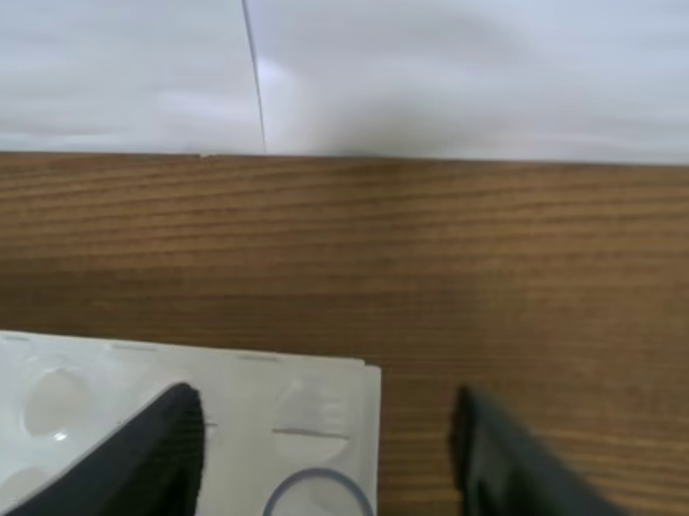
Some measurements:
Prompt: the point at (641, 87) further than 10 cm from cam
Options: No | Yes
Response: Yes

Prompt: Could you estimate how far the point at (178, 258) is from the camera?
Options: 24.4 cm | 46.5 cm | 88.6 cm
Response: 24.4 cm

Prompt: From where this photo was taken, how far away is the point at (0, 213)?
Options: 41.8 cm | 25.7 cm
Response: 25.7 cm

